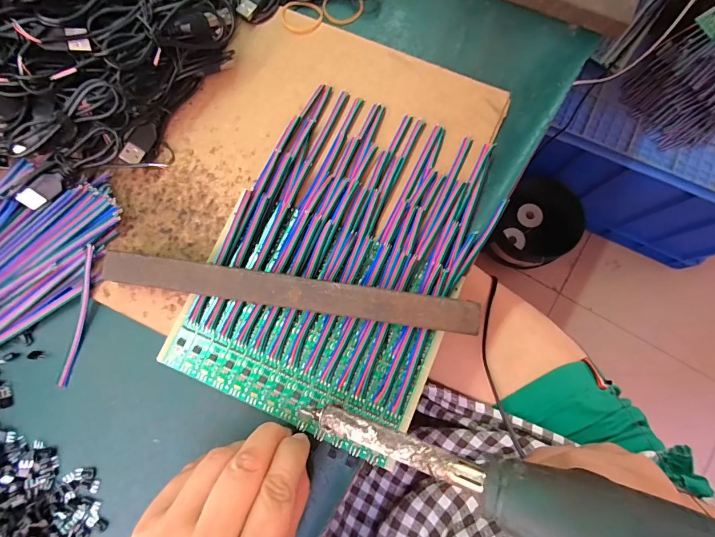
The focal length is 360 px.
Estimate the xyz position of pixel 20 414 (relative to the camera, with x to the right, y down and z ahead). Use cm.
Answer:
(-22.3, 9.7, 24.0)

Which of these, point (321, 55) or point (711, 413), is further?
point (711, 413)

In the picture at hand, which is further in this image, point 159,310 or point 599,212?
point 599,212

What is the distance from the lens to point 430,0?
0.290 meters

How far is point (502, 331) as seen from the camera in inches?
15.04

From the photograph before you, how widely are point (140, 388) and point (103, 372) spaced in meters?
0.030

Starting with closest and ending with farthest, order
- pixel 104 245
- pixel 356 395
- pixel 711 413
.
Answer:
pixel 356 395 < pixel 104 245 < pixel 711 413

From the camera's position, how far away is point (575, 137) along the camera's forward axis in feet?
2.412

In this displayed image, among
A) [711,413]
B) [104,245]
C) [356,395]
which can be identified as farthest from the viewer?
[711,413]

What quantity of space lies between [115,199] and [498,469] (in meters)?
0.286

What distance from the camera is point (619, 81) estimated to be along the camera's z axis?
0.754 meters

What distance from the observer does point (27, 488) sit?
227mm

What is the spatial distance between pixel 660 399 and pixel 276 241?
3.899 feet

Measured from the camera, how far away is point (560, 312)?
3.280ft

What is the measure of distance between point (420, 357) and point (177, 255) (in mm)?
180

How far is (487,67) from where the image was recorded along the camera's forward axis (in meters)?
0.276

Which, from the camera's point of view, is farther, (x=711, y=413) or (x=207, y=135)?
(x=711, y=413)

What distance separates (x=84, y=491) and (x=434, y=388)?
1.010 feet

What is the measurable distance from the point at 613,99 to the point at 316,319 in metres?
0.845

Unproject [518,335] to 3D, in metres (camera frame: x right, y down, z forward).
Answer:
(0.170, 0.071, 0.382)

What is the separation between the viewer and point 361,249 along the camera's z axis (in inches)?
9.56

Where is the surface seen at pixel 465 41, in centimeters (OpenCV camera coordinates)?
(8.4, -17.6, 28.1)

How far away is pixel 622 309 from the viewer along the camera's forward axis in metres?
1.001
